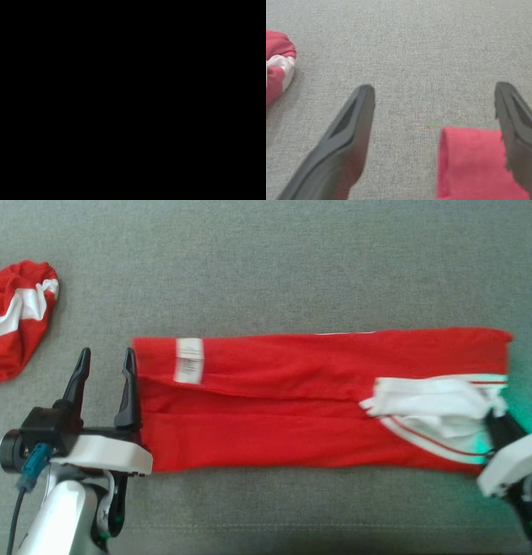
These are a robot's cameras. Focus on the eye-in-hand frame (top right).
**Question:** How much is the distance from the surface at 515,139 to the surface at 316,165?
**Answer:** ~5.2 centimetres

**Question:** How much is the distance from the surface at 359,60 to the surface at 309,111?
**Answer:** ~6.4 centimetres

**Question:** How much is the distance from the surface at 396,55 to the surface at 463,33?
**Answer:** ~7.5 centimetres

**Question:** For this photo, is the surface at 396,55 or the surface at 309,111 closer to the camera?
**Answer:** The surface at 309,111

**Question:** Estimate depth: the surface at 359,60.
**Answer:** ~26.6 centimetres

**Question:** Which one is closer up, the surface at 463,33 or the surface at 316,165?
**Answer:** The surface at 316,165

